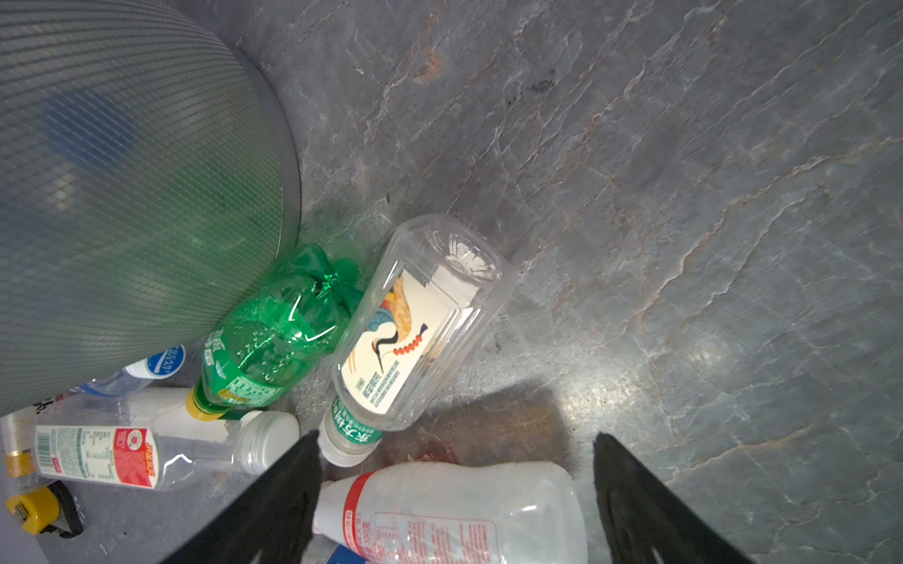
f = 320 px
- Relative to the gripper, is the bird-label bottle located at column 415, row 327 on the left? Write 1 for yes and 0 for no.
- 1
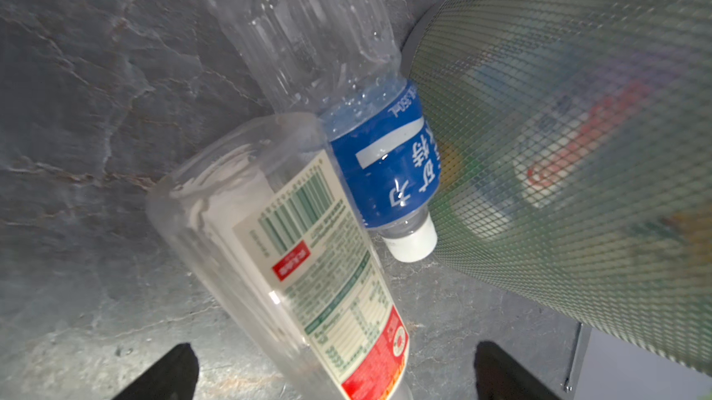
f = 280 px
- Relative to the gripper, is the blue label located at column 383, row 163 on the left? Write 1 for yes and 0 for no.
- 0
